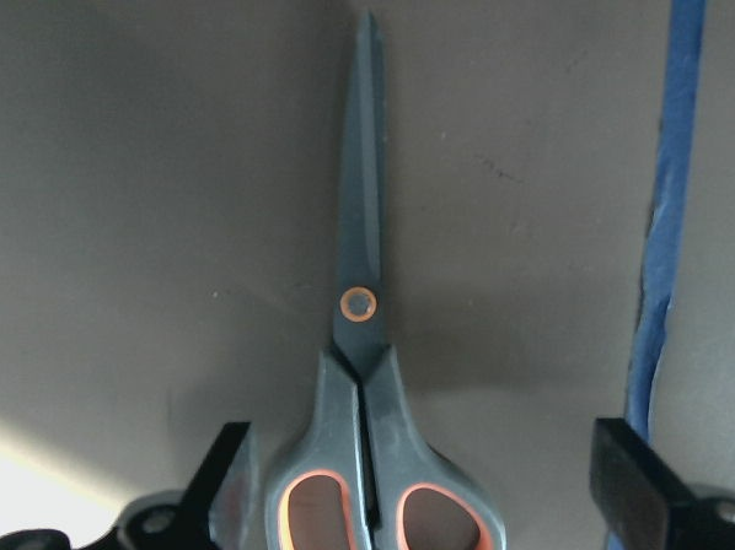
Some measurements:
the handle at (327, 451) ahead of fingertips along the tool axis	1.6cm.
in-plane offset from the tool axis to the handle at (327, 451)	Left: 2.9cm, down: 1.4cm.
